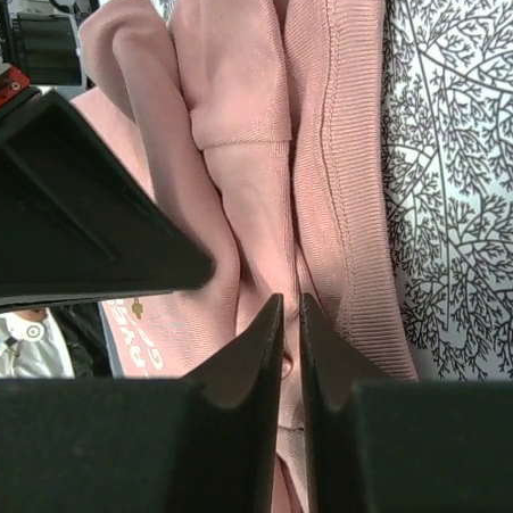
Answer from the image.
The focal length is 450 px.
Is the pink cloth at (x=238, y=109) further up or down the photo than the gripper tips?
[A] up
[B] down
A

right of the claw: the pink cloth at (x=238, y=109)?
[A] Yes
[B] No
B

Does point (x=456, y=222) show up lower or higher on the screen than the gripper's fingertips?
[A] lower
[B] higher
B

